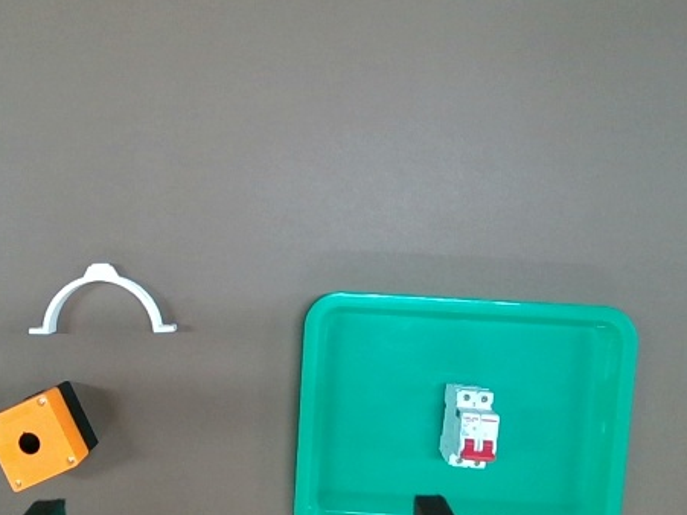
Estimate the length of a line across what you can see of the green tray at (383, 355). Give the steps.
True size ≈ 33.1 cm
Edges: (300, 417), (627, 435)
Size in the image = √((627 - 300)² + (435 - 417)²) = 327 px
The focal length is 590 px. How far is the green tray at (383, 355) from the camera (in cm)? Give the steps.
Depth = focal length × true size / size in the image = 590 × 33.1 / 327 = 59.7 cm
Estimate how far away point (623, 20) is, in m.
0.584
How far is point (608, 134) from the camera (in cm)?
59.3
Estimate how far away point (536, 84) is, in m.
0.591
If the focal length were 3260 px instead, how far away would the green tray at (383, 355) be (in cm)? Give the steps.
Depth = focal length × true size / size in the image = 3260 × 33.1 / 327 = 330.0 cm
